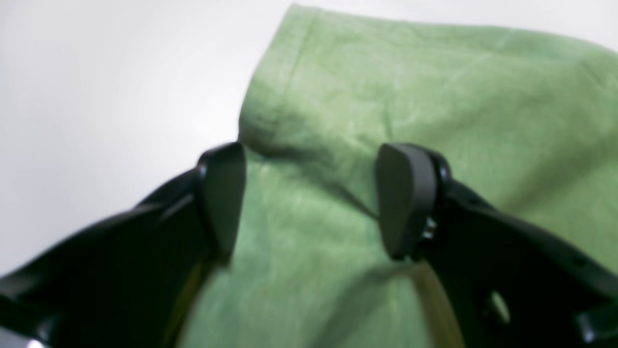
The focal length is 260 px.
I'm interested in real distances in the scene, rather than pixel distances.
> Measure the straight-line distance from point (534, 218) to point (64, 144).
About 21.2 cm
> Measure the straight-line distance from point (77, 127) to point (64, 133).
About 0.6 cm
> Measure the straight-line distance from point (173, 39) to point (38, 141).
About 8.0 cm
